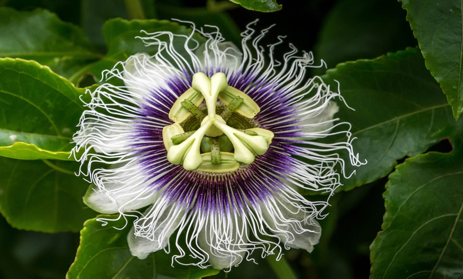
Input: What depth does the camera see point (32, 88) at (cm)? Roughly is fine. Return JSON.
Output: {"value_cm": 20}
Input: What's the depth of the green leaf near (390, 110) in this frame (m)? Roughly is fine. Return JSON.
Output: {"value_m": 0.21}
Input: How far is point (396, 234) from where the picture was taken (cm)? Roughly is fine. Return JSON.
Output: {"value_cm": 19}
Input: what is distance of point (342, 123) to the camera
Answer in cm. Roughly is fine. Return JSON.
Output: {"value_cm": 20}
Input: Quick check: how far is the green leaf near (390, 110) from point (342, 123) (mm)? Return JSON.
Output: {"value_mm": 17}
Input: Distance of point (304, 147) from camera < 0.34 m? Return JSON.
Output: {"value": true}
